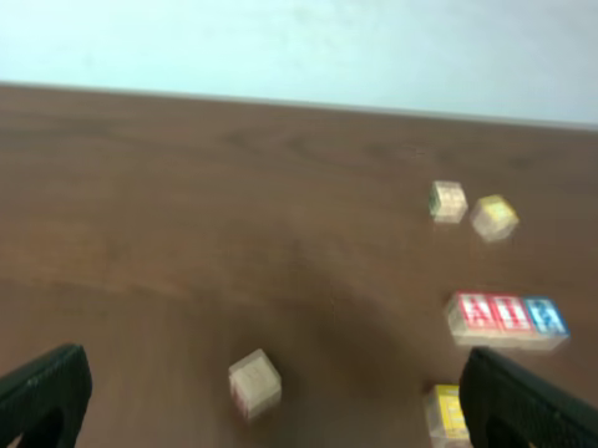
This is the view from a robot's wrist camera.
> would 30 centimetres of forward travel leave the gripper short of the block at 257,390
no
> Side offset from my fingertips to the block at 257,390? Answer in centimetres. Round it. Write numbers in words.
left: one centimetre
